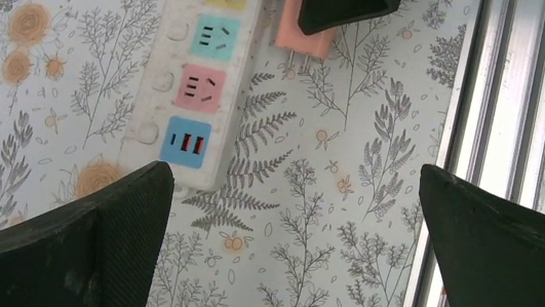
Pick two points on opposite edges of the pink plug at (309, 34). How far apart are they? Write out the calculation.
Actual span ≈ 4.2 cm
Edges: (279, 27), (332, 40)
Span in pixels = sqrt((332 - 279)^2 + (40 - 27)^2) = 55 px
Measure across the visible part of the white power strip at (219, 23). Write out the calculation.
Actual span ≈ 8.1 cm
Edges: (165, 7), (259, 36)
Span in pixels = sqrt((259 - 165)^2 + (36 - 7)^2) = 98 px
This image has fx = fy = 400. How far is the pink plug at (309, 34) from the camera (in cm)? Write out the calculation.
Distance from the camera = focal length * actual span / span in pixels = 400 * 4.2 / 55 = 30.5 cm
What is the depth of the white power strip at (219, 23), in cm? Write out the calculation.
Distance from the camera = focal length * actual span / span in pixels = 400 * 8.1 / 98 = 33.1 cm
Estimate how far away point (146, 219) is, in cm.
12.4
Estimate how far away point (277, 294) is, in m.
0.30
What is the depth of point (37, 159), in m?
0.34
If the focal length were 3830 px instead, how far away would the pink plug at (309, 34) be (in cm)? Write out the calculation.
Distance from the camera = focal length * actual span / span in pixels = 3830 * 4.2 / 55 = 292.5 cm
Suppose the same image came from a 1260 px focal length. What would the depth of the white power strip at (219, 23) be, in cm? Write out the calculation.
Distance from the camera = focal length * actual span / span in pixels = 1260 * 8.1 / 98 = 104.1 cm
